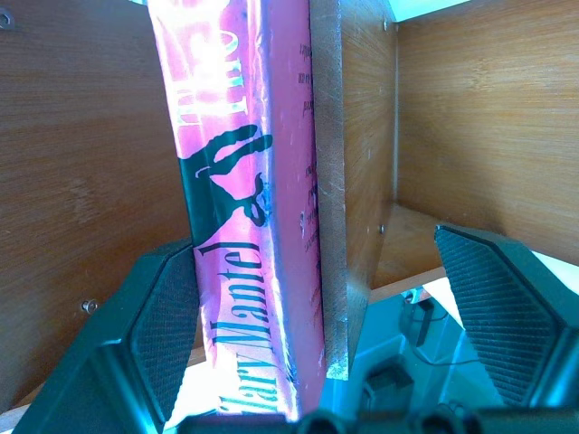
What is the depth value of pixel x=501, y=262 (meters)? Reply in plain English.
In this image, the depth of pixel x=501, y=262 is roughly 0.08 meters.
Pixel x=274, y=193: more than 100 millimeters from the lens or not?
no
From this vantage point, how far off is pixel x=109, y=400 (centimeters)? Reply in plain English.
Pixel x=109, y=400 lies at roughly 6 centimeters from the camera.
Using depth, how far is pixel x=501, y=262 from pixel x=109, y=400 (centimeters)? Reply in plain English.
distance from pixel x=501, y=262 to pixel x=109, y=400 is roughly 8 centimeters
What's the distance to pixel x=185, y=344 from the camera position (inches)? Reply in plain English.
Seen from the camera, pixel x=185, y=344 lies at a depth of 4 inches.
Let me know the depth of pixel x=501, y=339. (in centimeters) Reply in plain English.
From where the picture was taken, pixel x=501, y=339 is about 8 centimeters away.
